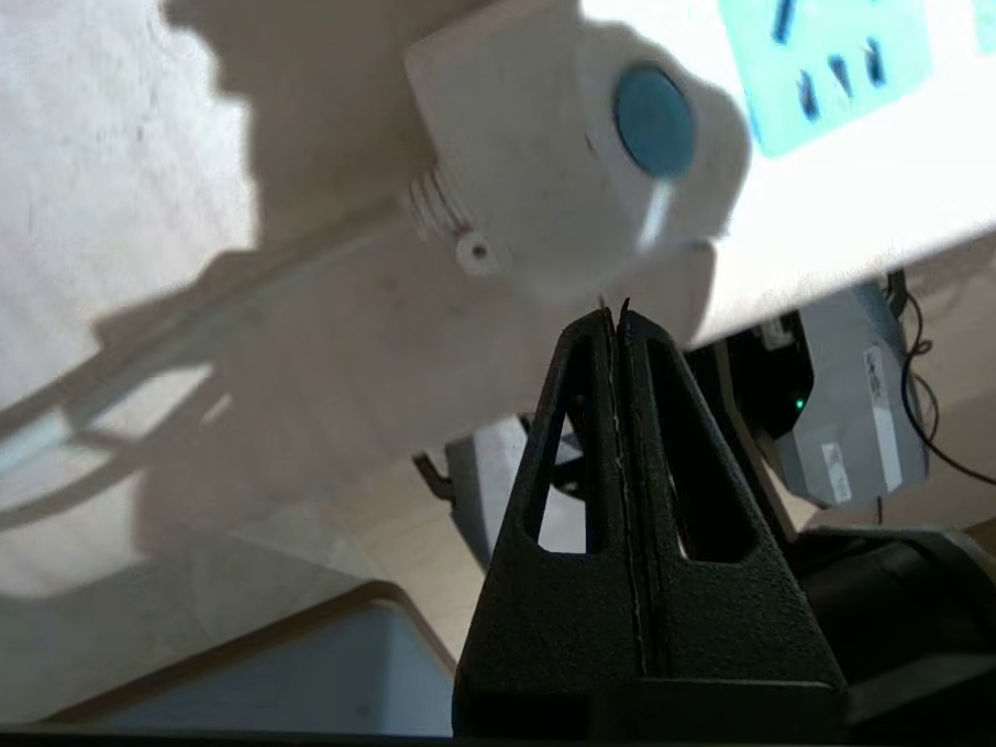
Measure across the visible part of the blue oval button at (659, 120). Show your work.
Actual span ≈ 1.5 cm
Edges: (616, 131), (691, 112)
Span in the image = sqrt((691 - 616)^2 + (131 - 112)^2) = 77 px
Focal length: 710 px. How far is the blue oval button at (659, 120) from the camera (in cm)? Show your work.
Depth = focal length * actual span / span in the image = 710 * 1.5 / 77 = 13.8 cm
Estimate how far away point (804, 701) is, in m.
0.064
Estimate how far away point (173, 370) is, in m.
0.162
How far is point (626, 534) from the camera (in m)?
0.087
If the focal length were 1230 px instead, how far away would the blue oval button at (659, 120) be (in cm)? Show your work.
Depth = focal length * actual span / span in the image = 1230 * 1.5 / 77 = 24.0 cm
